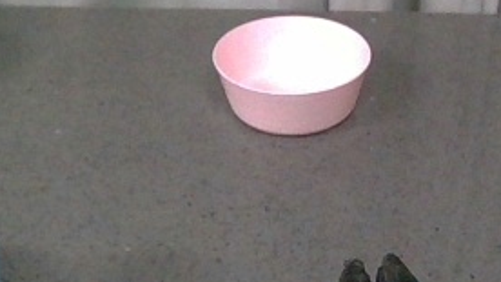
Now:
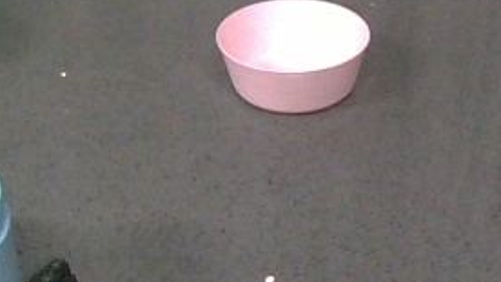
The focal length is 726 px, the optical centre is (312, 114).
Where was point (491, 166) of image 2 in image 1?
[495, 192]
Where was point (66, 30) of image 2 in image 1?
[59, 45]
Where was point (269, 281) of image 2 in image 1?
out of view
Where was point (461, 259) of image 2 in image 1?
out of view
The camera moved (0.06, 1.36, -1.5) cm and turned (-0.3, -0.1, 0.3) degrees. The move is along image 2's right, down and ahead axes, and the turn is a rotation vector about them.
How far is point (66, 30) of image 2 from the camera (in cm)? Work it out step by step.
Same point in image 1: (59, 45)
Lens distortion: small
Without the rotation = (59, 45) rotated by (0.3, 0.1, -0.3) degrees = (60, 43)
Parallax in y = 43 - 30 = 13 px
Pixels from centre = 43 - 114 = -71 px
Depth = (focal length · move down - pixels from centre · move ahead) / parallax = (726 · 1.36 - (-71) · (-1.5)) / 13 = (987.36 - 106.5) / 13 = 880.86 / 13 = 67.8 cm
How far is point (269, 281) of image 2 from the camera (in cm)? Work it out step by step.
Same point in image 1: out of view, so can't triangulate
Estimated depth ≈ 40.9 cm
